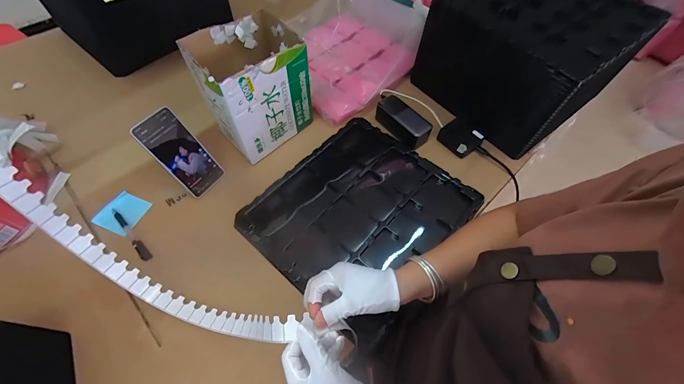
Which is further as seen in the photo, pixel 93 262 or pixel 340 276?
pixel 93 262

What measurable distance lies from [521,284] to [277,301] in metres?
0.358

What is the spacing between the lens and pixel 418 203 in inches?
23.30

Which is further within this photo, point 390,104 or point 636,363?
point 390,104

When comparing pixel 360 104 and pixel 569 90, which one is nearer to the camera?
pixel 569 90

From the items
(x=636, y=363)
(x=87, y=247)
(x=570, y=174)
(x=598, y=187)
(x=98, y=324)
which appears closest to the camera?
(x=636, y=363)

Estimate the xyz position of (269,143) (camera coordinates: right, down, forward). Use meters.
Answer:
(-0.153, -0.103, 0.632)

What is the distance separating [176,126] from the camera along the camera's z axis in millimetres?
546

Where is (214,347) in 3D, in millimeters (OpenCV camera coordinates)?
(-202, 246, 473)

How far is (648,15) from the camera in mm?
624

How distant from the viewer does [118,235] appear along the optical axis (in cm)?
54.6

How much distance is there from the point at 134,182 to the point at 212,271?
0.948ft

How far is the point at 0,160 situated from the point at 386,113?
23.92 inches

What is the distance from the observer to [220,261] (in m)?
0.519

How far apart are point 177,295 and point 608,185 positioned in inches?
22.97

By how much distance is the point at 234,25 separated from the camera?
55.6 centimetres

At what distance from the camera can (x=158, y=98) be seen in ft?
2.778

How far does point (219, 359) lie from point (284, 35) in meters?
0.583

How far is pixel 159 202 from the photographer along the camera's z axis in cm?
59.3

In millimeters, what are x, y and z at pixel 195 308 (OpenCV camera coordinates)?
(-230, 183, 469)

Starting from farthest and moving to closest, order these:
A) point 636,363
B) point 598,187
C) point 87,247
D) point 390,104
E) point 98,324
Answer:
point 390,104 > point 98,324 > point 87,247 > point 598,187 > point 636,363

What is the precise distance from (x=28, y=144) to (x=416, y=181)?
2.613 feet

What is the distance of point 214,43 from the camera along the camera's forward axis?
552 millimetres
